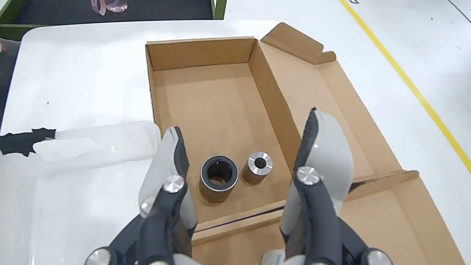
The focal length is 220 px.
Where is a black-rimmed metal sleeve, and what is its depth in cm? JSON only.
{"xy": [219, 178], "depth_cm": 33.6}
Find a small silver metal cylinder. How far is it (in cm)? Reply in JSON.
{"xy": [258, 166], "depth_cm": 35.1}
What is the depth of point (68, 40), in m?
0.440
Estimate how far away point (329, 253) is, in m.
0.064
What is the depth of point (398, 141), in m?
1.322
